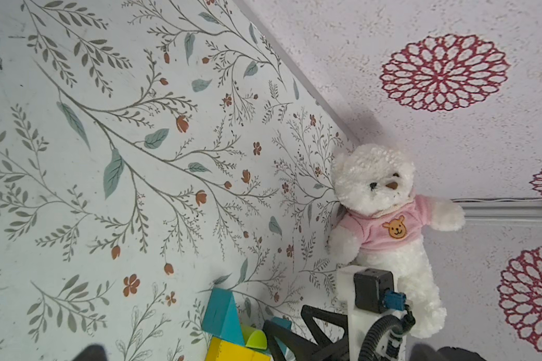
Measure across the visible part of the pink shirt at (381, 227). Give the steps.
True span ≈ 13.2 cm
Edge pixels: (354, 234), (430, 216)
Span in the image = √((430 - 354)² + (234 - 216)²) = 78 px
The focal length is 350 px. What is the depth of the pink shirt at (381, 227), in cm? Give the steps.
Distance = focal length · true span / span in the image = 350 · 13.2 / 78 = 59.2 cm
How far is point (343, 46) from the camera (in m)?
0.521
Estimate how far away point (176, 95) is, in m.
0.359
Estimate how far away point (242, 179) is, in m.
0.421
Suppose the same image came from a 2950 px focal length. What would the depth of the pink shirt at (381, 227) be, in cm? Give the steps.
Distance = focal length · true span / span in the image = 2950 · 13.2 / 78 = 499.2 cm
